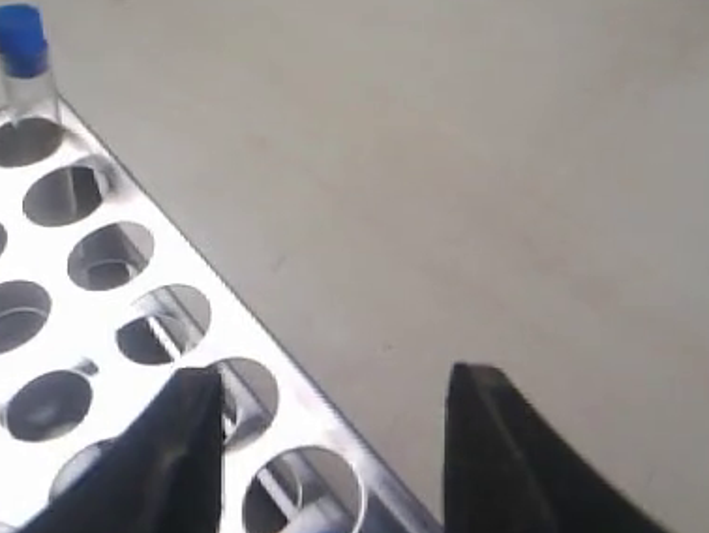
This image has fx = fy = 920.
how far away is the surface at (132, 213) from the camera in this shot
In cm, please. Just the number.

21.9

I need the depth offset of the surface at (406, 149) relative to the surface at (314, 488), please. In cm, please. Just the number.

18.3

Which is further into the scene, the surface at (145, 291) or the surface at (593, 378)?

surface at (593, 378)

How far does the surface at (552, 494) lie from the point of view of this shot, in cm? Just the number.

8.8

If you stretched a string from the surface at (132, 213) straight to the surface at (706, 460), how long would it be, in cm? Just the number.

16.6

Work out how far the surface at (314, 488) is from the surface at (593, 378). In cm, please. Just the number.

13.3

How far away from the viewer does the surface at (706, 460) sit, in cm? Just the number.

25.8

